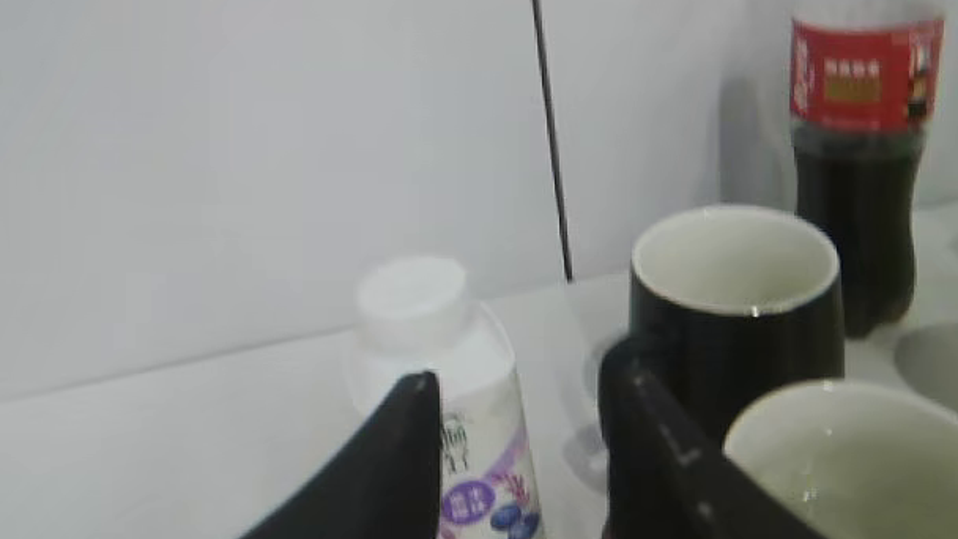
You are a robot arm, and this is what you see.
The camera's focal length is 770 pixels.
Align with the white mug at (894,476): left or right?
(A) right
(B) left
A
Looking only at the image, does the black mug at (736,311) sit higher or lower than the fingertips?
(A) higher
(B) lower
A
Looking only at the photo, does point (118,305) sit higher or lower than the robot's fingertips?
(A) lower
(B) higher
B
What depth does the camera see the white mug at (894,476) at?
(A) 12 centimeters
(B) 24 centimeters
B
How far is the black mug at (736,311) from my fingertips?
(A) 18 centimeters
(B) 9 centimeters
A
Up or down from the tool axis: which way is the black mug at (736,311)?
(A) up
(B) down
B
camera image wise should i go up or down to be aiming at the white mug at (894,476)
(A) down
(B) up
A
